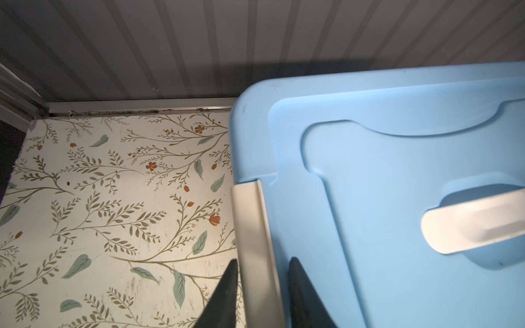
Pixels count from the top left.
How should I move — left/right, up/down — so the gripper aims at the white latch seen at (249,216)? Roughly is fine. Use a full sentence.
Before approaching the white latch, the arm must first move 0.01m left and 0.02m up.
